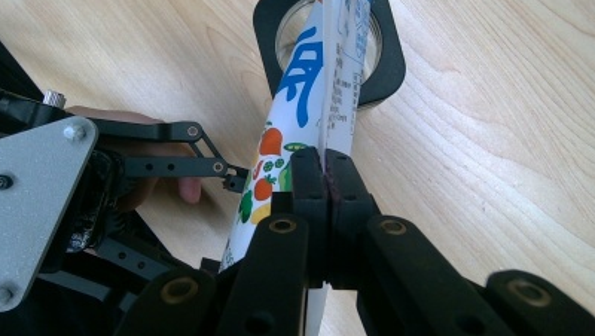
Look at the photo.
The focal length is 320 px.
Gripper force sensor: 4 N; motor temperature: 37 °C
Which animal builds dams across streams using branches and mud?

Beavers build dams across streams using branches and mud.

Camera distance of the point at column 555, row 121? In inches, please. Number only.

9.8

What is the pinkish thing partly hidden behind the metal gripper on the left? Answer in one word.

Hand

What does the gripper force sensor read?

The gripper force sensor reads 4 N.

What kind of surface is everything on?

A light wood-grain tabletop

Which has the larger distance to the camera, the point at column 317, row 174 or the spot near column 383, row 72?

spot near column 383, row 72

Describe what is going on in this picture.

A black gripper in the foreground is closed around a white package printed with blue writing and colourful pictures of vegetables. Another gripper with a grey plate is at the left, with part of a person's hand behind it. A black holder with a round opening is at the top.

